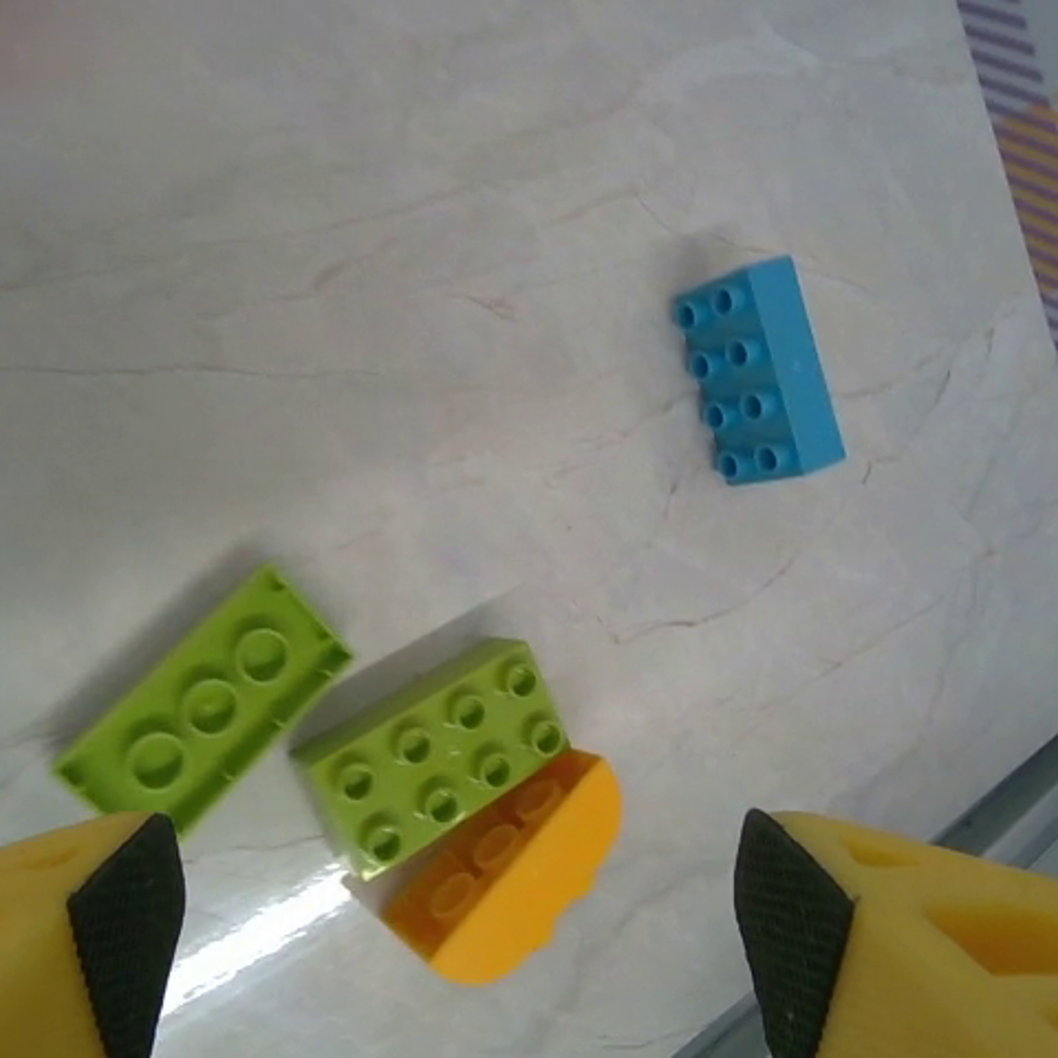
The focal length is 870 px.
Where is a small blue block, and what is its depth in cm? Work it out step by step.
Location: (752, 353)
Opposite edges: (728, 273), (784, 477)
Size in pixels = sqrt((784 - 728)^2 + (477 - 273)^2) = 212 px
Real size: about 6.2 cm
Depth = focal length * real size / size in pixels = 870 * 6.2 / 212 = 25.4 cm
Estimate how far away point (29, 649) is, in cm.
18.9
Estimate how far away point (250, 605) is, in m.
0.202
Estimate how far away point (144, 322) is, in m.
0.204
